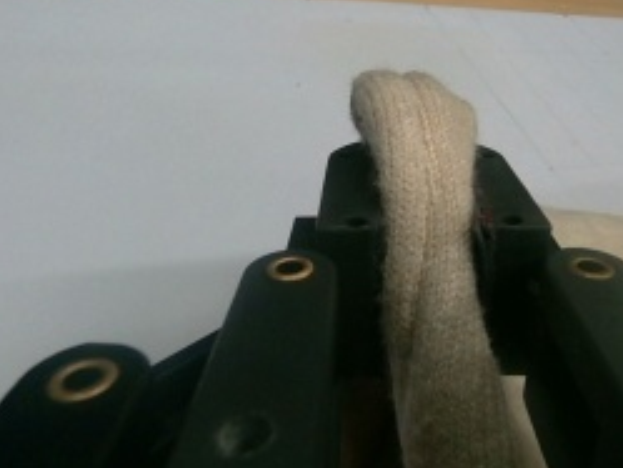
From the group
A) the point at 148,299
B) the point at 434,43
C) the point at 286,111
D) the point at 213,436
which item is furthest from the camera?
the point at 434,43

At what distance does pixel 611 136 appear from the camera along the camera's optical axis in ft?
0.93

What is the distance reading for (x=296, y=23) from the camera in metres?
0.29

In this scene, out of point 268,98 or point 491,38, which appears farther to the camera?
point 491,38

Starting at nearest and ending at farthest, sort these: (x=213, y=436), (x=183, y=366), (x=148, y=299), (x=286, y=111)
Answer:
(x=213, y=436) → (x=183, y=366) → (x=148, y=299) → (x=286, y=111)

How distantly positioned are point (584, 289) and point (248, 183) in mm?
155

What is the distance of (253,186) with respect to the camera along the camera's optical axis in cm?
20.9

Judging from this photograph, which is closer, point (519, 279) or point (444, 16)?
point (519, 279)

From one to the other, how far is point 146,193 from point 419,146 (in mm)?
130

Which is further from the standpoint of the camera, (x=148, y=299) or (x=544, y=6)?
(x=544, y=6)

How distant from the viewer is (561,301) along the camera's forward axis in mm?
69

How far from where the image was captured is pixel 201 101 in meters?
0.24

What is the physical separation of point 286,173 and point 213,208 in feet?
0.11

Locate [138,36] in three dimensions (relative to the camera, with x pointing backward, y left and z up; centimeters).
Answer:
(-25.8, 7.8, 9.1)

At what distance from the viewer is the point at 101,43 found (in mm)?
251

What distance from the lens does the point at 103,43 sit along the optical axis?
251 mm

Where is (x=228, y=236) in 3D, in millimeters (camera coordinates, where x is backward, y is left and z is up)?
(-192, 27, -1)

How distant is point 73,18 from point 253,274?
230mm

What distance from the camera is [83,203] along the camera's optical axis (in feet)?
0.63

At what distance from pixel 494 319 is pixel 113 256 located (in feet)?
0.43

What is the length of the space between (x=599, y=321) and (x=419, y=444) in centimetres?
3.3

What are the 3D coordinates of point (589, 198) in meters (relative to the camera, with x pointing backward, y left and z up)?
(-0.242, -0.132, 0.017)

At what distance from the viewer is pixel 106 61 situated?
243mm
